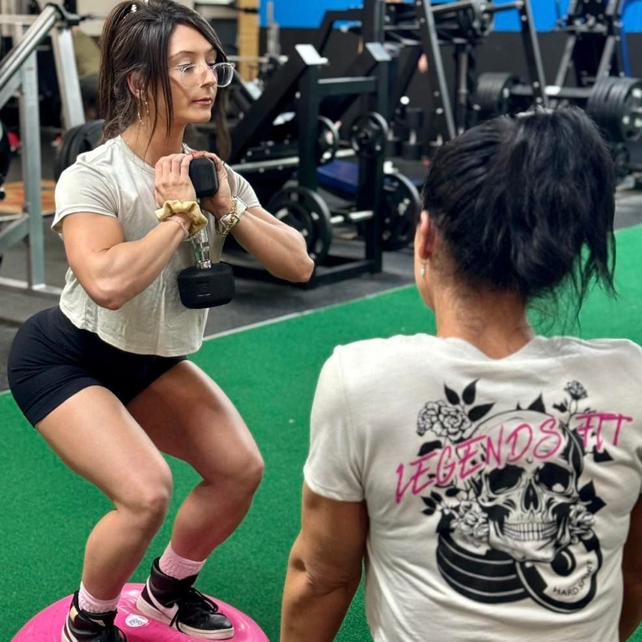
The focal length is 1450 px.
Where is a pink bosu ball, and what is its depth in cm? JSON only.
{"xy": [133, 623], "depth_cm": 319.2}
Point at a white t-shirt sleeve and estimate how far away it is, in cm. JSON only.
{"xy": [333, 440], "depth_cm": 220.1}
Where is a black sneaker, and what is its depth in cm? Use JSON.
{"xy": [181, 606], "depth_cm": 321.1}
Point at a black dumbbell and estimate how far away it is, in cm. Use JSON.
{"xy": [204, 271], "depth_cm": 289.5}
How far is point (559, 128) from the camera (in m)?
2.171
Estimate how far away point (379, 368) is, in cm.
217.8
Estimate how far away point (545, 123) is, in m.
2.172
